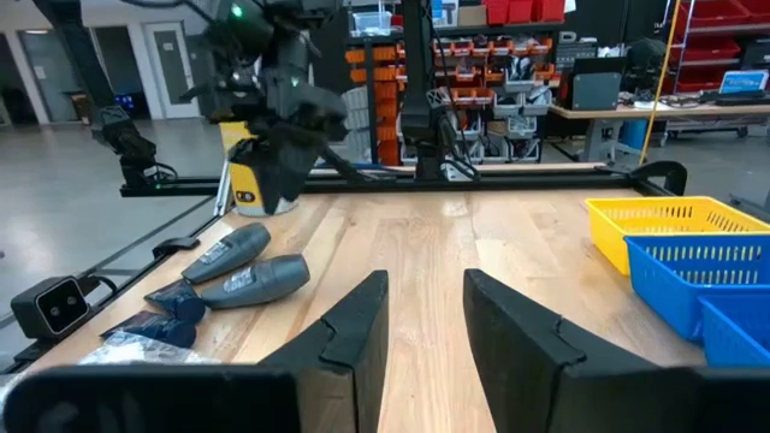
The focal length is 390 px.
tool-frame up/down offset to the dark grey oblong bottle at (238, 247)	down by 5.7 inches
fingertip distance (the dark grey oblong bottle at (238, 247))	16.4 inches
